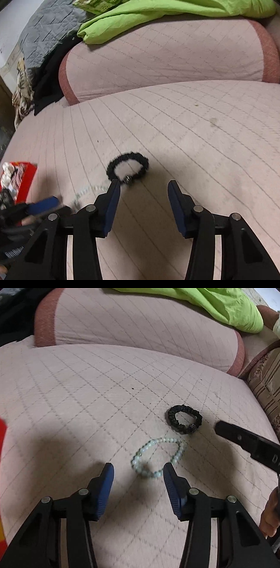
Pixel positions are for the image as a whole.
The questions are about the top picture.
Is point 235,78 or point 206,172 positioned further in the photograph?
point 235,78

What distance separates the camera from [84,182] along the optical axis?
0.19 meters

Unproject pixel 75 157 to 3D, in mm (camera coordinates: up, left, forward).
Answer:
(-32, 126, 235)

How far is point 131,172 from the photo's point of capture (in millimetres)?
178

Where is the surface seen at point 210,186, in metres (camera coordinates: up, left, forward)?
(-0.053, -0.082, 0.132)

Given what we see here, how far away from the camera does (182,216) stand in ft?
0.23

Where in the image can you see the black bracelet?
(127, 168)

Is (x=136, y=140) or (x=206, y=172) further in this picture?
(x=136, y=140)

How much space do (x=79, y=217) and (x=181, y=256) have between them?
4.44 inches

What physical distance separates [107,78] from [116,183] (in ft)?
1.13

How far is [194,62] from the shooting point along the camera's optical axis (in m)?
0.27

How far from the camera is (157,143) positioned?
195mm

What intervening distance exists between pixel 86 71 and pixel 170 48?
257 millimetres

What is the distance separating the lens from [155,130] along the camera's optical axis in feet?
0.70

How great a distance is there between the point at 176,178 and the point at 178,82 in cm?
26.9

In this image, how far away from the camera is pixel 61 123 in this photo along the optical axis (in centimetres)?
36.0

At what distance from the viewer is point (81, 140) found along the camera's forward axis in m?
0.26

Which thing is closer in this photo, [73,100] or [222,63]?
[222,63]
